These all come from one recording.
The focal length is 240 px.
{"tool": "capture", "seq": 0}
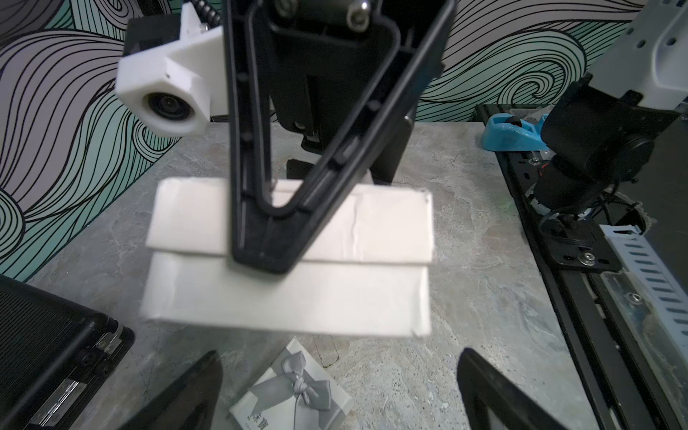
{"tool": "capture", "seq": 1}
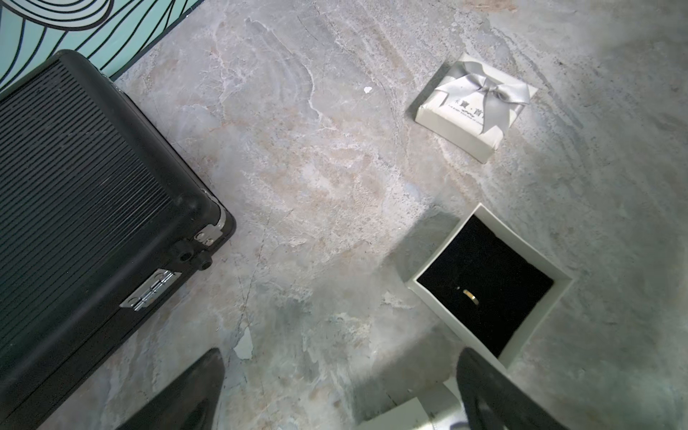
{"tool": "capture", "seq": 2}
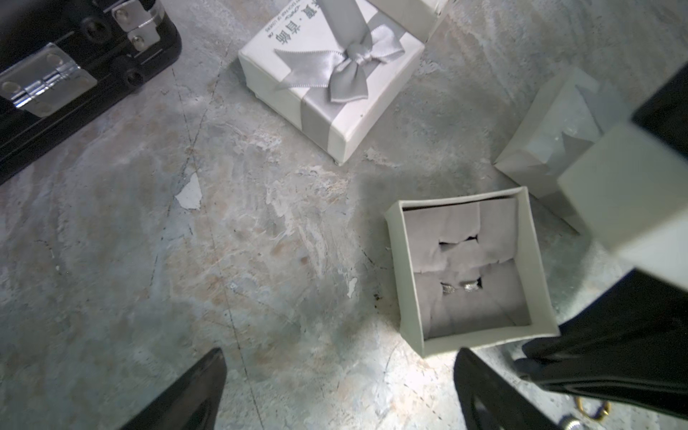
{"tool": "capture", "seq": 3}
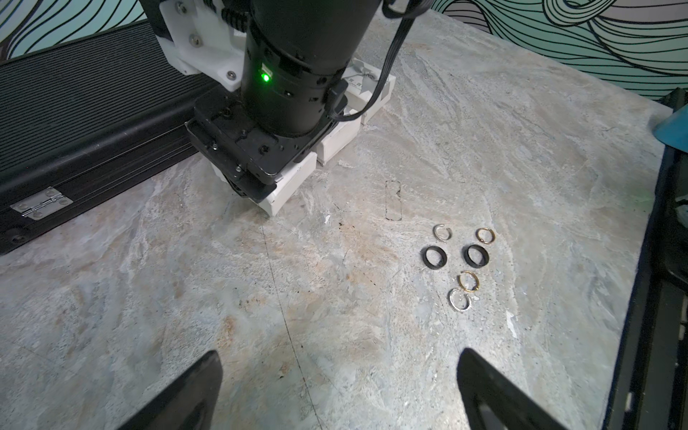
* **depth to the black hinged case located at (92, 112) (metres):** 0.254
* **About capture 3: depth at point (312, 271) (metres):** 0.245
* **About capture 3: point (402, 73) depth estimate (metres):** 0.419
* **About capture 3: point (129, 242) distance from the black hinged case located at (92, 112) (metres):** 0.135
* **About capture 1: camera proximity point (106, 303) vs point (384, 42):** point (106, 303)
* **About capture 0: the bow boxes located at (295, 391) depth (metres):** 0.202
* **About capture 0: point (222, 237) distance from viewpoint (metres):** 0.061
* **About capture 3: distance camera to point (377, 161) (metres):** 0.320
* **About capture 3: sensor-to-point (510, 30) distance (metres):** 0.516
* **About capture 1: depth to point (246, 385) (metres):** 0.180
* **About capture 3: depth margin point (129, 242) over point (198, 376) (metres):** 0.176
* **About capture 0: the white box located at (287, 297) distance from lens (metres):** 0.058
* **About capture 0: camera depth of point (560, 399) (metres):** 0.214
